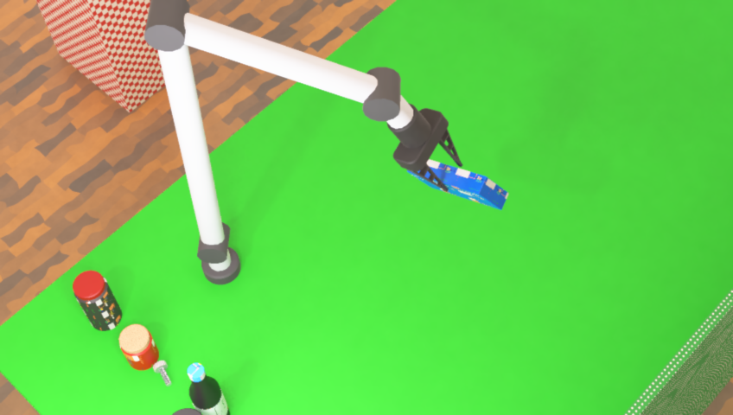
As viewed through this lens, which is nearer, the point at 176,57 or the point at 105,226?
the point at 176,57

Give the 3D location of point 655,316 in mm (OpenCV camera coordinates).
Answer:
(608, 230, 2261)

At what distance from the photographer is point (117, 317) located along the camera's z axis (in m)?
2.285

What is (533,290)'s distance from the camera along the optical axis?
2307mm

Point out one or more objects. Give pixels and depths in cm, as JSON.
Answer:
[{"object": "bottle", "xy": [206, 392], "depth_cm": 203.5}, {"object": "bolt", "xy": [162, 369], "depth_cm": 222.6}]

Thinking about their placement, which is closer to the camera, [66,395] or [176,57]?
[176,57]

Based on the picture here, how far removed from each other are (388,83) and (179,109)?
36.3 centimetres

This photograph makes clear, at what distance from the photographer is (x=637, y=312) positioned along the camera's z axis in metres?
2.269

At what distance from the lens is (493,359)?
2.226 metres

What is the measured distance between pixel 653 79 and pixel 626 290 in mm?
592

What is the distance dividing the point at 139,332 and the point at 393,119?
731mm

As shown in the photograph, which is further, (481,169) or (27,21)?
(27,21)

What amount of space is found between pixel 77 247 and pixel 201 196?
133.1 cm

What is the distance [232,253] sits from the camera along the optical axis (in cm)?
235.0

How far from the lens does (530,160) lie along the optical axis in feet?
8.169

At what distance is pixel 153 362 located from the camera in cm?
223.7

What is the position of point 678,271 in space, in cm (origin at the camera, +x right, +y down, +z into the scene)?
(67.1, 13.7, 231.7)

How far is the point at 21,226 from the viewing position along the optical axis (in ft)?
10.923
